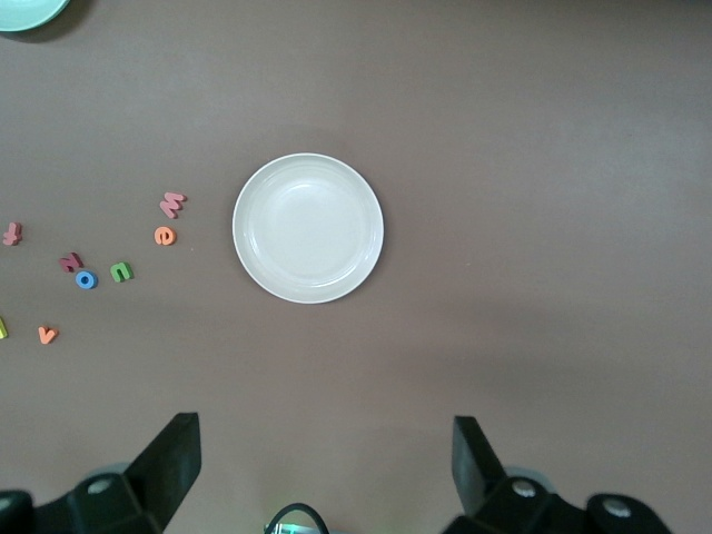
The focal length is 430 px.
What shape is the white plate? The white plate is round.
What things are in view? A white plate, several small colourful letters, part of a mint-green dish, black gripper-like parts and a black looped cable are on or over a grey-brown surface.
What's the depth to the beige plate located at (308, 227)? 0.587m
what is distance between the point at (454, 369) and the point at (247, 407) 0.314m
Along the viewing direction, how far away is the point at (663, 300)? 0.610m
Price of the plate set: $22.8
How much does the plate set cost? $22.8
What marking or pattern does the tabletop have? Plain, with no bold pattern
Estimate the distance that separates the beige plate located at (308, 227) and the point at (23, 131). 0.399m
